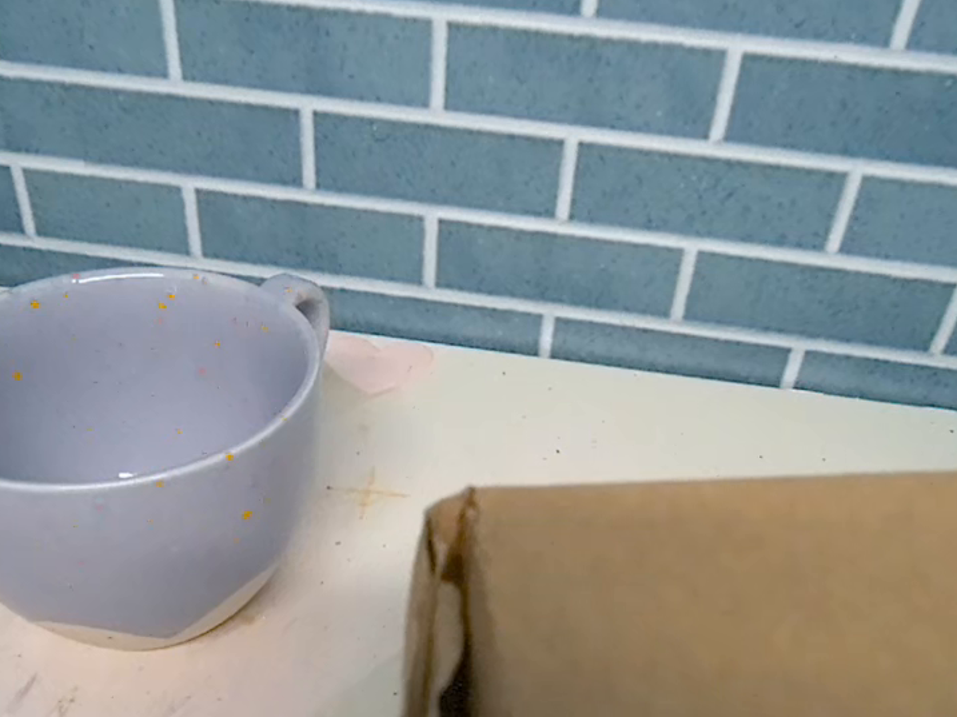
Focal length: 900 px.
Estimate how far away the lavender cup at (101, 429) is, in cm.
29.7
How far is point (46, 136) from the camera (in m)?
0.454
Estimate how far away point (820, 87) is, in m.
0.386
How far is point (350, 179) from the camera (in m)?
0.445
